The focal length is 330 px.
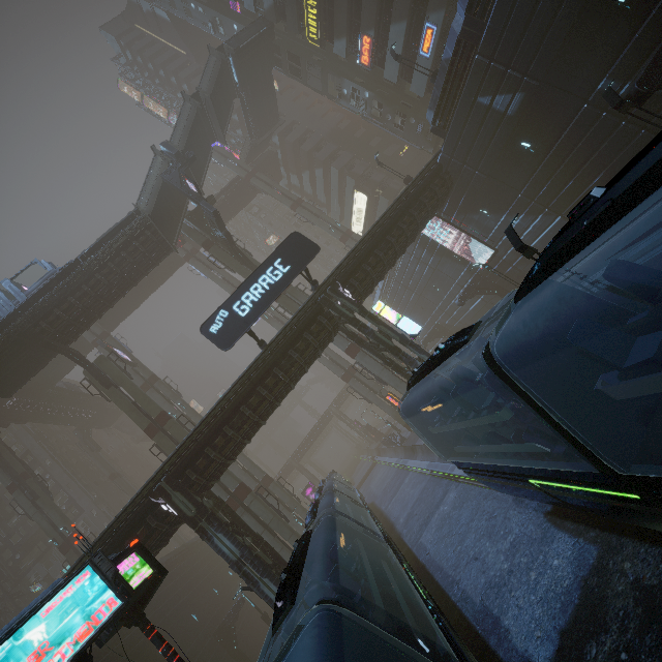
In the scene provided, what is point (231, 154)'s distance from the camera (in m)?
51.4

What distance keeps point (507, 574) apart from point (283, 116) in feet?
203

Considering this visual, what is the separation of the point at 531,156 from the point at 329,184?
40.4 m

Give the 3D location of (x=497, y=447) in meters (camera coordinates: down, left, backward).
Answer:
(3.05, -4.36, -8.69)

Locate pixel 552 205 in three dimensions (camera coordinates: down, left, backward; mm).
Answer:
(-7890, -13930, -20781)

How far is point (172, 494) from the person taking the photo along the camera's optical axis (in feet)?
55.1

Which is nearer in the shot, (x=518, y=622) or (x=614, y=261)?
(x=614, y=261)

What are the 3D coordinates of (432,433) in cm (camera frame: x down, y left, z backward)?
(408, -404, -1313)

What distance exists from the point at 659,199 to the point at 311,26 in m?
33.0

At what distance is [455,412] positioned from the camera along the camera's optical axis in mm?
10117

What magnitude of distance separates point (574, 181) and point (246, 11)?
43052 millimetres

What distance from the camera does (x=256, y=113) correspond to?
4194 centimetres

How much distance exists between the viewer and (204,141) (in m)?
34.3

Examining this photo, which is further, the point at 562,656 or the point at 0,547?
the point at 0,547

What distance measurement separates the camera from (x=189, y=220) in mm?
33625

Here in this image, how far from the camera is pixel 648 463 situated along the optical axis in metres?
5.17

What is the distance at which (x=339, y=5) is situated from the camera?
2919 centimetres

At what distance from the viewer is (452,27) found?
58.5 feet

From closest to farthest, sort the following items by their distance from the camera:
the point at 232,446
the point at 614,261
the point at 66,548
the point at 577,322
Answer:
1. the point at 577,322
2. the point at 614,261
3. the point at 232,446
4. the point at 66,548

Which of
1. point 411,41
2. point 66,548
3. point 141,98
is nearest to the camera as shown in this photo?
point 411,41

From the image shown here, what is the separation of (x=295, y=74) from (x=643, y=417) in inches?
1914

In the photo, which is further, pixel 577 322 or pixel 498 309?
pixel 498 309

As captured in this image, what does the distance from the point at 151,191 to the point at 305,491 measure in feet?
146
